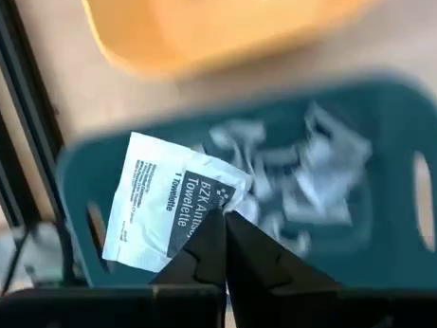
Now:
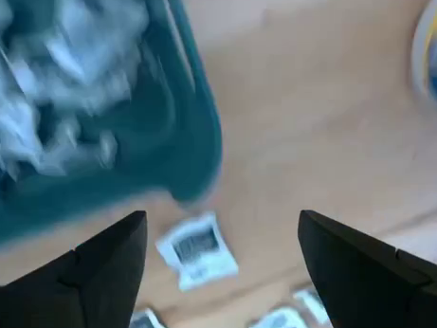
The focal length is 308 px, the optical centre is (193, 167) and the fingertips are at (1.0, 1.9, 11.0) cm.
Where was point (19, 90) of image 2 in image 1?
[252, 193]
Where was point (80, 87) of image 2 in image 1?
[311, 209]
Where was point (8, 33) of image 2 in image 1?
[255, 149]
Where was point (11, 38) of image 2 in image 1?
[255, 152]
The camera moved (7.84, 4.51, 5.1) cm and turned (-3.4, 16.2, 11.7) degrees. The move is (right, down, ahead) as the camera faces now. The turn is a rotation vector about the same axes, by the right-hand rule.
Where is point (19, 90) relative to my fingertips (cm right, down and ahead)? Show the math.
In image 1: (252, 193)
Lens distortion: small
Corrected for the turn = (252, 193) rotated by (3.4, -16.2, -11.7) degrees = (167, 171)
Parallax in x = 167 - 19 = 148 px
Pixels from centre = 167 - 193 = -26 px
Depth = (focal length * move right - pixels from centre * move ahead) / parallax = (308 * 7.84 - (-26) * 5.1) / 148 = (2414.72 - (-132.6)) / 148 = 2547.32 / 148 = 17.2 cm
Right of the camera = (x - centre x) * depth / focal length = (19 - 193) * 17.2 / 308 = -9.7 cm
Down from the camera = (y - centre y) * depth / focal length = (90 - 167) * 17.2 / 308 = -4.3 cm
From the fingertips = (right, down, depth) - fingertips = (-9.7, -4.3, 17.2) - (1.0, 1.9, 11.0) = (-10.7, -6.2, 6.2) cm
Between the fingers? no
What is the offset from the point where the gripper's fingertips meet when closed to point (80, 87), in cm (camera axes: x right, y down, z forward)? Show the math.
In image 1: (311, 209)
Lens distortion: small
Corrected for the turn = (311, 209) rotated by (3.4, -16.2, -11.7) degrees = (223, 174)
Parallax in x = 223 - 80 = 143 px
Pixels from centre = 223 - 193 = 30 px
Depth = (focal length * move right - pixels from centre * move ahead) / parallax = (308 * 7.84 - 30 * 5.1) / 143 = (2414.72 - 153) / 143 = 2261.72 / 143 = 15.8 cm
Right of the camera = (x - centre x) * depth / focal length = (80 - 193) * 15.8 / 308 = -5.8 cm
Down from the camera = (y - centre y) * depth / focal length = (87 - 167) * 15.8 / 308 = -4.1 cm
From the fingertips = (right, down, depth) - fingertips = (-5.8, -4.1, 15.8) - (1.0, 1.9, 11.0) = (-6.8, -6.0, 4.8) cm
Between the fingers? no
